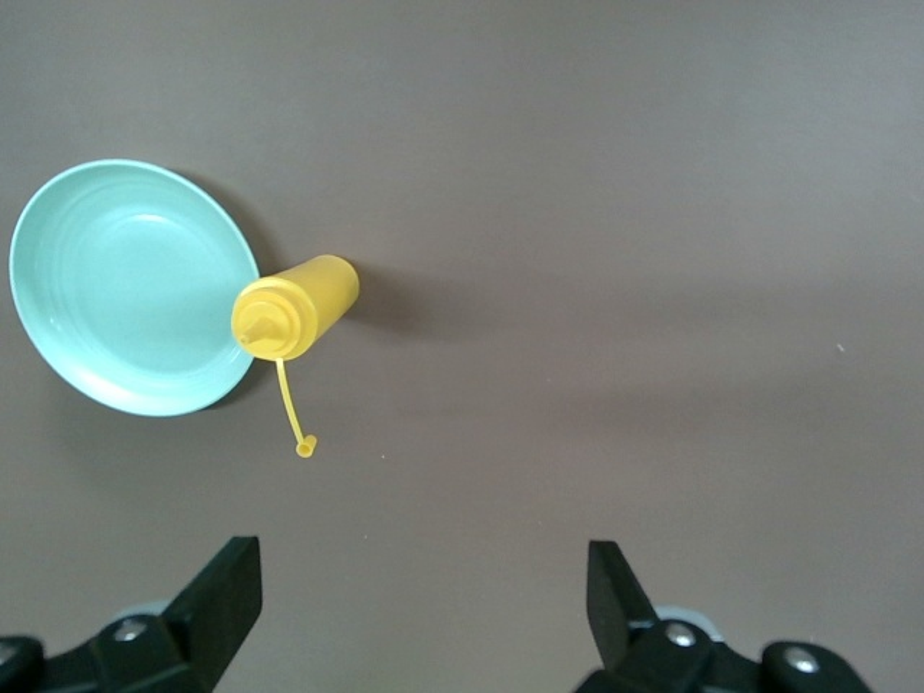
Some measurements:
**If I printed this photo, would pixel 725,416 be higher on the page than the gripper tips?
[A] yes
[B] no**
A

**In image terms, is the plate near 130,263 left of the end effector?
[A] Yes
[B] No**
A

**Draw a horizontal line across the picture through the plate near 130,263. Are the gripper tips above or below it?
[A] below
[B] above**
A

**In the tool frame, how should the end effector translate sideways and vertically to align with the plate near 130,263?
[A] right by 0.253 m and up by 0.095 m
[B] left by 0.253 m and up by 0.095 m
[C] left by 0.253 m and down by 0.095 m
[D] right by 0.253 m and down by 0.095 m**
B

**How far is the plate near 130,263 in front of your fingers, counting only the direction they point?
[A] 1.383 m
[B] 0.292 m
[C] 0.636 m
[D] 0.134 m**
B

